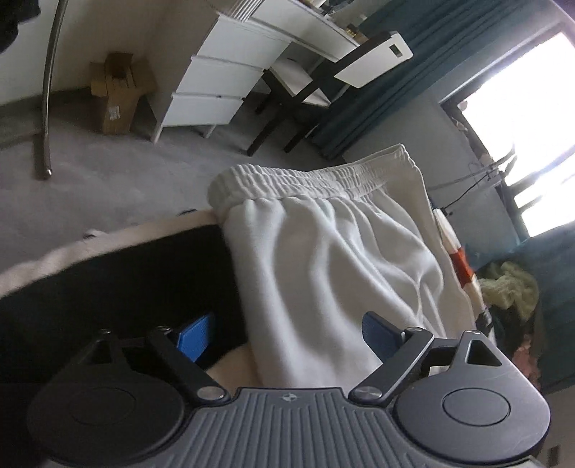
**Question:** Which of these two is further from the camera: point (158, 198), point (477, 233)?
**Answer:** point (477, 233)

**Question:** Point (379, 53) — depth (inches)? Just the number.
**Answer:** 34.8

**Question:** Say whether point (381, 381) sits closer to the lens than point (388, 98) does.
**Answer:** yes

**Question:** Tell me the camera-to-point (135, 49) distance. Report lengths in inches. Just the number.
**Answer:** 32.6

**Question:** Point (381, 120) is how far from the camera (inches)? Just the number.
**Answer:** 63.8

